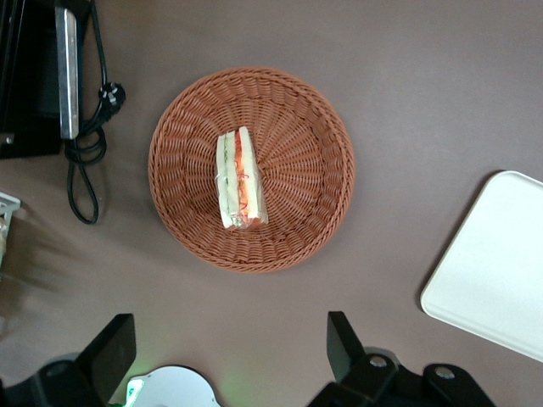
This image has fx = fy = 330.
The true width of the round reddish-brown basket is 28.9 centimeters.
